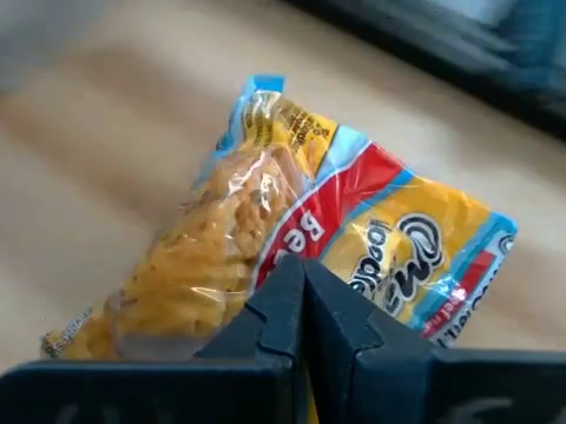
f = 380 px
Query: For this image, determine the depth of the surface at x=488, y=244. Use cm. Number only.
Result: 13.1
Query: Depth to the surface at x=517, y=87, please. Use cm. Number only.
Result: 17.2
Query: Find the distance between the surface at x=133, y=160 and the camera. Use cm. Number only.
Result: 14.0
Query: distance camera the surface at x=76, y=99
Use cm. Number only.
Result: 14.5
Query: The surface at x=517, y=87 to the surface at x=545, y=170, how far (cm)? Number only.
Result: 3.8
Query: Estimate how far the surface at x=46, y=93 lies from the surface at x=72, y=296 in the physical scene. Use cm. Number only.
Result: 8.1
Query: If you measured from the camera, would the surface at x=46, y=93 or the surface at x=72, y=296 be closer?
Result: surface at x=72, y=296
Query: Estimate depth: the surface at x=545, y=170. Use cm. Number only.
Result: 16.7
